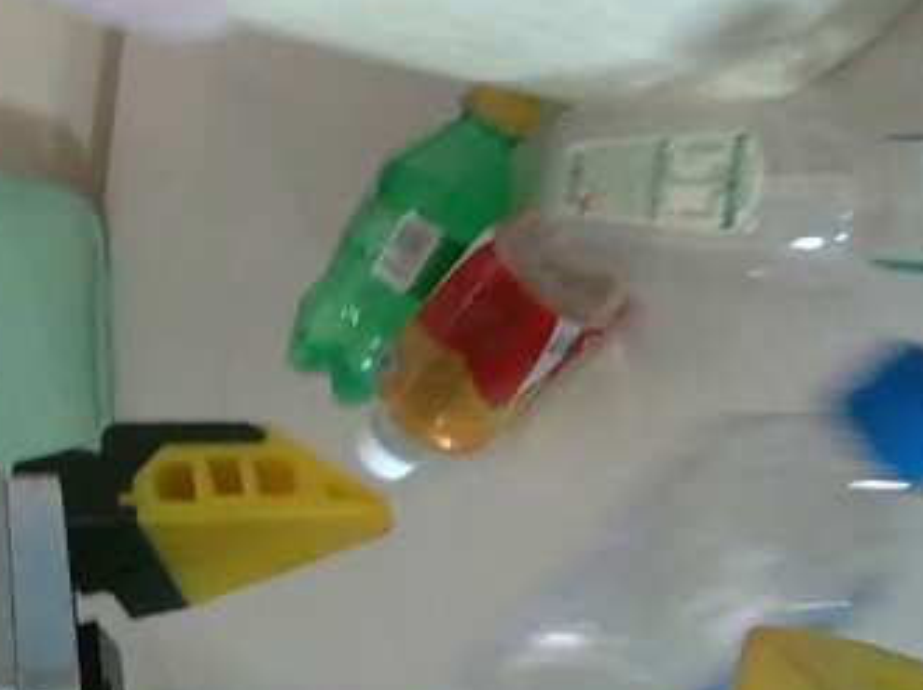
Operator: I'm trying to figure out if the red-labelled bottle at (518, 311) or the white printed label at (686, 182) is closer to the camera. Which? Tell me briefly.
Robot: Closer: the white printed label
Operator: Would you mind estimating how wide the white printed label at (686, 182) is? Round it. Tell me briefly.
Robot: About 0.03 m across.
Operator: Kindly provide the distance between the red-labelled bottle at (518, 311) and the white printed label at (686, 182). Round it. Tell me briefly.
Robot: Just about 0.08 m.
